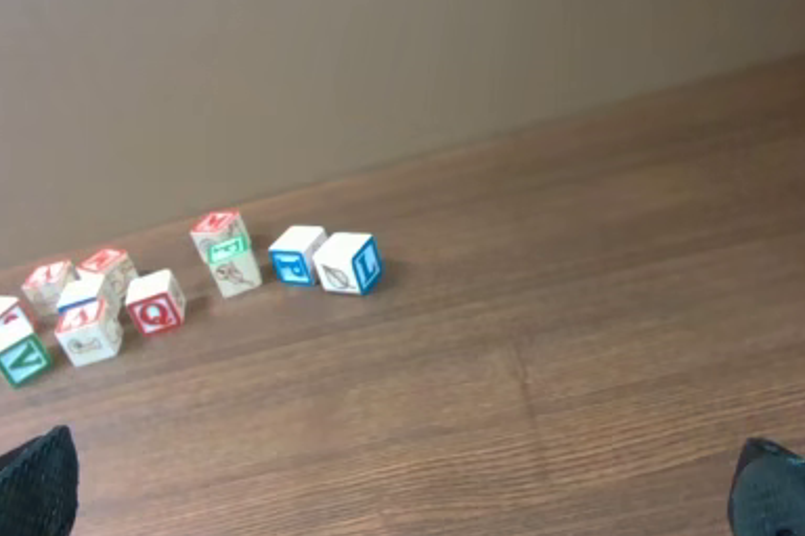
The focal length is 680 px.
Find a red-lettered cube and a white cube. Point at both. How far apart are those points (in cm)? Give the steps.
Red-lettered cube: pixel (156, 304), depth: about 46.2 cm
White cube: pixel (349, 258), depth: about 43.6 cm
Difference in the image plane: about 13.7 cm
Depth difference = 46.2 - 43.6 = 2.6 cm
Total distance = sqrt(difference in the image plane^2 + depth difference^2) = sqrt(13.7^2 + 2.6^2) = 13.9 cm
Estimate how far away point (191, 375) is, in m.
0.416
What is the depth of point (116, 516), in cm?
33.0
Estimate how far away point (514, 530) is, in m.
0.272
